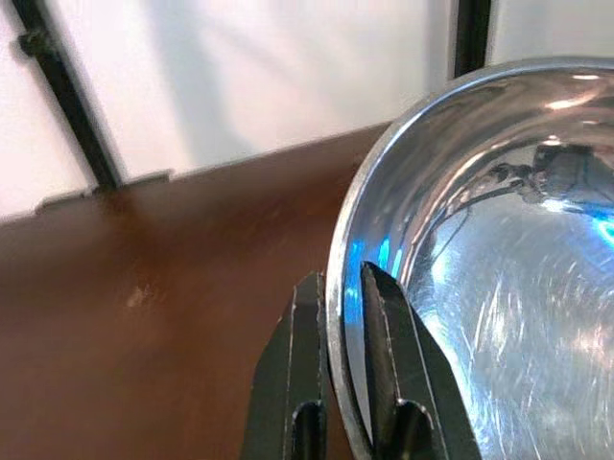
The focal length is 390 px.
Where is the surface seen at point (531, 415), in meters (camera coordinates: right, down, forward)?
(0.065, 0.055, 0.114)

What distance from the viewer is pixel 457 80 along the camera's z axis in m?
0.127

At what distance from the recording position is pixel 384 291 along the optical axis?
0.088 metres

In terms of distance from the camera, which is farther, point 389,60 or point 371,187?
point 389,60

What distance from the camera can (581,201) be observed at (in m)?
0.148

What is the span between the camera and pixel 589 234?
143 millimetres

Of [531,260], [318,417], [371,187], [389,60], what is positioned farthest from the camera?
[389,60]

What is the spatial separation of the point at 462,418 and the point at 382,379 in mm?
15

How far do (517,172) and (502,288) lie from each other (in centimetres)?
4.6

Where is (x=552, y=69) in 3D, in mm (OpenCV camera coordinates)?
(80, -53, 128)

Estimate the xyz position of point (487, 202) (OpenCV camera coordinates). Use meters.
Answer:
(0.067, -0.010, 0.147)

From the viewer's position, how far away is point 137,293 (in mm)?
344

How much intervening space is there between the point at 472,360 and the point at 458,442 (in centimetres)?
6.3

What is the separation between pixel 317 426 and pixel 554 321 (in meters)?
0.102

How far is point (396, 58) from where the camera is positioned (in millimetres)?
820

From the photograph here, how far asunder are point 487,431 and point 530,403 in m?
0.017

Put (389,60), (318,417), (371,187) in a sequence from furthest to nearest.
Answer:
1. (389,60)
2. (371,187)
3. (318,417)

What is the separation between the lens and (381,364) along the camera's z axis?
73 mm

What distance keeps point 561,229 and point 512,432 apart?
0.250 feet

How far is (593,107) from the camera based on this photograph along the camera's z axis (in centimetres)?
14.0

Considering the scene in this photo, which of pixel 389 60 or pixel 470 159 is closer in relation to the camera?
pixel 470 159

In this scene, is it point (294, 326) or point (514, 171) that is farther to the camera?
point (514, 171)

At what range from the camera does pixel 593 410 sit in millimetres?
115
